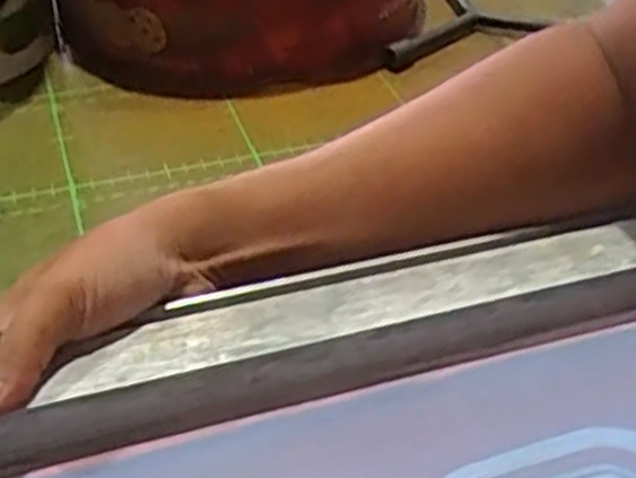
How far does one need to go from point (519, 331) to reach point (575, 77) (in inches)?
4.50

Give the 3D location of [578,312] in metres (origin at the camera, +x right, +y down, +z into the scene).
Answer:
(0.116, 0.033, 0.399)

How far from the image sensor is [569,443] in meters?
0.350

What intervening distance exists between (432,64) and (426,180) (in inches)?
8.10

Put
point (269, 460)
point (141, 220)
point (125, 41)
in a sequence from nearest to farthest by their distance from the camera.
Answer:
point (269, 460)
point (141, 220)
point (125, 41)

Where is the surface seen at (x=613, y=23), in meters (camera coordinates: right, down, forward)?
(0.128, -0.093, 0.391)

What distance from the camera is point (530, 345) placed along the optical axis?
39.1 centimetres

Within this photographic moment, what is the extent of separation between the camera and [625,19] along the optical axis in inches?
15.31

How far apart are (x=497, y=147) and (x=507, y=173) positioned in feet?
0.041

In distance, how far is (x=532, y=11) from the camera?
659mm

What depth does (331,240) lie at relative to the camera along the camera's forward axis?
399mm

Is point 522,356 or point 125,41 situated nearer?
point 522,356

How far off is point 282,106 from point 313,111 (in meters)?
0.019

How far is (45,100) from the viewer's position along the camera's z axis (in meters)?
0.545

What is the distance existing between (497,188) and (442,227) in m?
0.031

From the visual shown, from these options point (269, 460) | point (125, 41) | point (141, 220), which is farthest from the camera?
point (125, 41)

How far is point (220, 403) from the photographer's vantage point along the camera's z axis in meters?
0.356

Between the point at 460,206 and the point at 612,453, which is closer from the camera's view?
the point at 612,453

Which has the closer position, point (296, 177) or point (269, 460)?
point (269, 460)

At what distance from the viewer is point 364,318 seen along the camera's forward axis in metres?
0.364

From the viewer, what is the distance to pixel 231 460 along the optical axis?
1.109 ft

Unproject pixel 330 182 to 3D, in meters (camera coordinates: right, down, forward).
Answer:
(0.006, -0.025, 0.399)

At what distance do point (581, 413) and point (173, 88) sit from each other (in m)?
0.320
